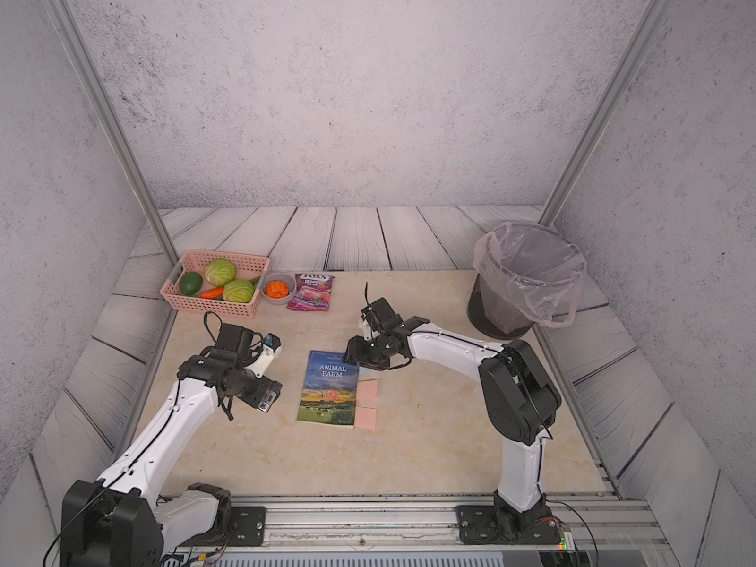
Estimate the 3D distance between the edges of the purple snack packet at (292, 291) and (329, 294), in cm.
11.7
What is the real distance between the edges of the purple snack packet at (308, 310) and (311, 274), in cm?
12.5
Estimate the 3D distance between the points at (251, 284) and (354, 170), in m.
0.464
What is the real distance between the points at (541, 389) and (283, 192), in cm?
81.7
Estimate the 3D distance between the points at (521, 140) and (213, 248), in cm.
96.4
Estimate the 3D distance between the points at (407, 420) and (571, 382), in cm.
50.4
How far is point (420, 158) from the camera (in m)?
0.964
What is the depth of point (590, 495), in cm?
81.0
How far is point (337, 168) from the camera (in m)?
0.989
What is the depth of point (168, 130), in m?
0.906
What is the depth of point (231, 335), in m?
0.651
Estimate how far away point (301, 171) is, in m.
0.995
